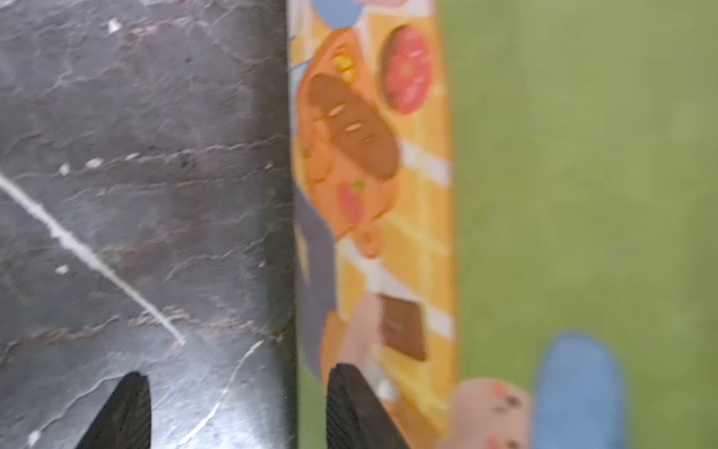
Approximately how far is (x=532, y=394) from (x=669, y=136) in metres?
0.05

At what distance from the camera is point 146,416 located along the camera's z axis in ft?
0.30

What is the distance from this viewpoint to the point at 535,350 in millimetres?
98

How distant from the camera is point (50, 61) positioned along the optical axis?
10.0cm

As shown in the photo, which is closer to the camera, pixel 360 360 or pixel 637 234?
pixel 637 234

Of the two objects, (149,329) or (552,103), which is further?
(149,329)

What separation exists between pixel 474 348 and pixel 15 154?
0.353 feet

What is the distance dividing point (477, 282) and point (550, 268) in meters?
0.01

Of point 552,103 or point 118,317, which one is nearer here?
point 552,103

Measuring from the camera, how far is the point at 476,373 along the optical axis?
0.347 ft

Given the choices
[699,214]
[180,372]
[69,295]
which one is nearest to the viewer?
[699,214]

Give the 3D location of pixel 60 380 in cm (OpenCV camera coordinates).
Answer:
(-7.2, 3.6, 10.8)

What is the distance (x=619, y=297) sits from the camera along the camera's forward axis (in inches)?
3.45

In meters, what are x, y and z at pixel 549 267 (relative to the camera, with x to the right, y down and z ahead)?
(0.030, 0.006, 0.094)

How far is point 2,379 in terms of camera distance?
0.327ft

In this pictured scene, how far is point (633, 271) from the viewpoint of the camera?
86 mm

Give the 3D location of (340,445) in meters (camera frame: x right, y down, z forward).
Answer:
(-0.005, 0.035, 0.093)

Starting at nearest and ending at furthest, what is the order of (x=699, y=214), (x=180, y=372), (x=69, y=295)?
(x=699, y=214)
(x=69, y=295)
(x=180, y=372)

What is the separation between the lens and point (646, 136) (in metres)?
0.08

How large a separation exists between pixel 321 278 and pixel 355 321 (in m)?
0.01

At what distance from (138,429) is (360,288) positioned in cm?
5.9

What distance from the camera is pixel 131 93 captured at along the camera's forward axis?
0.375 feet

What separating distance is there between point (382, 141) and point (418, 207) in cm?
1.7
